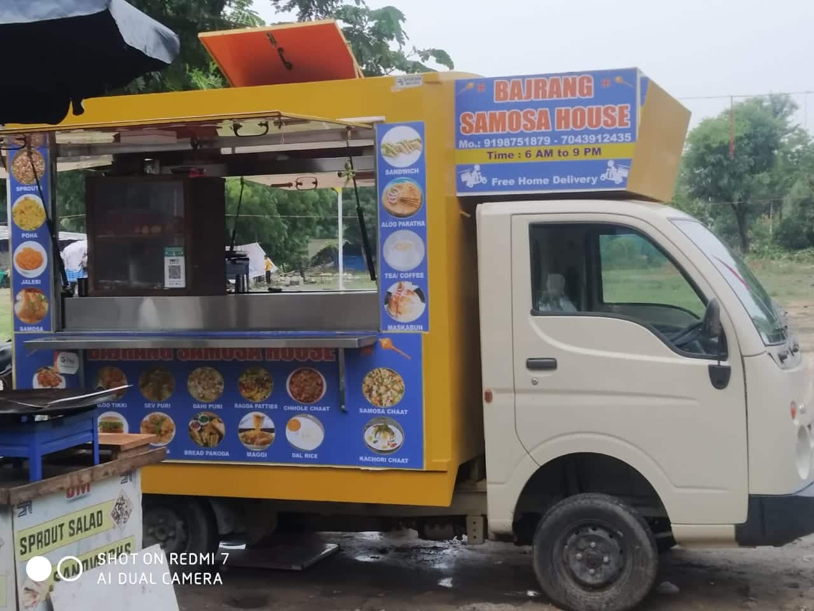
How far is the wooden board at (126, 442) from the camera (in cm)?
405.5
